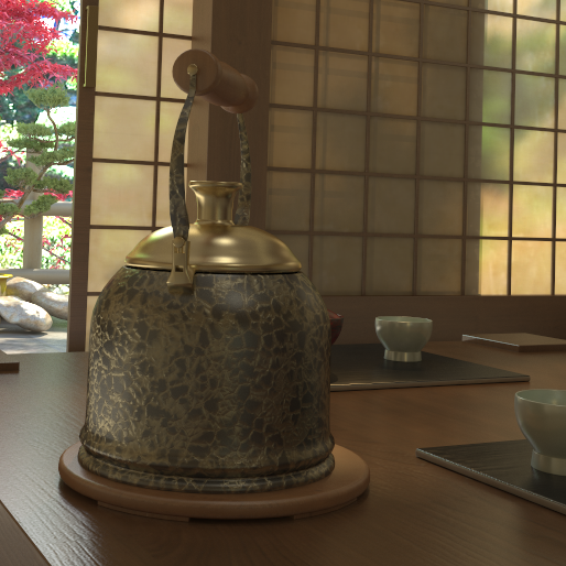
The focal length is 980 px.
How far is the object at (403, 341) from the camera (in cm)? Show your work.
Edges: (375, 330), (431, 330)
Actual size ≈ 7.3 cm
Apparent size = 431 - 375 = 56 px
Distance from the camera = focal length · actual size / apparent size = 980 · 7.3 / 56 = 127.8 cm
